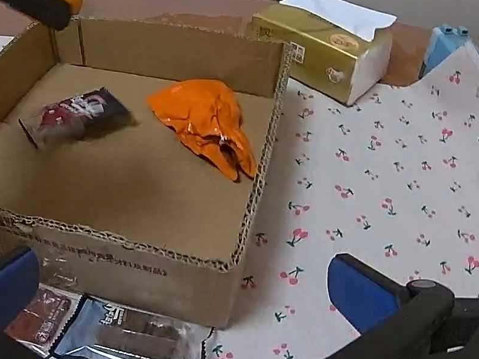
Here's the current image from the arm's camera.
**Putting the dark packet at (98, 110) and the orange wrapper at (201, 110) in a lunchbox without changing their sideways order in the image, on which side does the dark packet at (98, 110) end up: right or left?
Options: left | right**
left

**Knock the orange wrapper into the dark packet at (98, 110): which way does the dark packet at (98, 110) go on camera, right or left?
Options: right | left**
left

**Suppose a robot drags the tissue box at (339, 64) a little to the right. Relative to the image, is that toward the centre or away from the centre?
Options: toward the centre | away from the centre**
away from the centre

